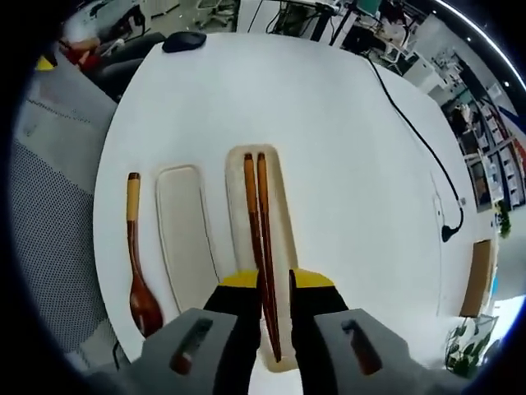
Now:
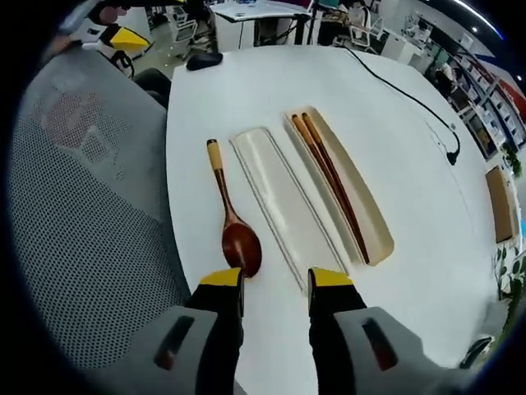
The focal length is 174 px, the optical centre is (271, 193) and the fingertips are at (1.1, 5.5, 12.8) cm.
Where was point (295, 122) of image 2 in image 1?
[245, 166]
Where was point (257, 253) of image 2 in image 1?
[159, 324]
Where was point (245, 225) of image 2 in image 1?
[151, 296]
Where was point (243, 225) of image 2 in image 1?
[149, 296]
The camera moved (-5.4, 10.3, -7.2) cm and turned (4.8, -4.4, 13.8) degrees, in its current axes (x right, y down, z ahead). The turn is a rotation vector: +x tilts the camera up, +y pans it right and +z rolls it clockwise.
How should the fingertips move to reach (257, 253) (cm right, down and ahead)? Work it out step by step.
In image 1: (159, 324)
Lens distortion: too large to triangulate
Depth by eye: about 16.7 cm
Right of the camera: about -1.4 cm
Down from the camera: about 6.0 cm
From the fingertips = (right, down, depth) - fingertips = (-1.4, 6.0, 16.7) - (1.1, 5.5, 12.8) = (-2.5, 0.5, 3.9) cm
Between the fingers? no
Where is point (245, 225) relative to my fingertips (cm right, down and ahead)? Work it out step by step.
In image 1: (151, 296)
Lens distortion: too large to triangulate
Depth by eye: about 18.5 cm
Right of the camera = (x - centre x) * depth / focal length = (245 - 271) * 18.5 / 174 = -2.8 cm
Down from the camera = (y - centre y) * depth / focal length = (225 - 193) * 18.5 / 174 = 3.4 cm
From the fingertips = (right, down, depth) - fingertips = (-2.8, 3.4, 18.5) - (1.1, 5.5, 12.8) = (-3.9, -2.1, 5.7) cm
Between the fingers? no
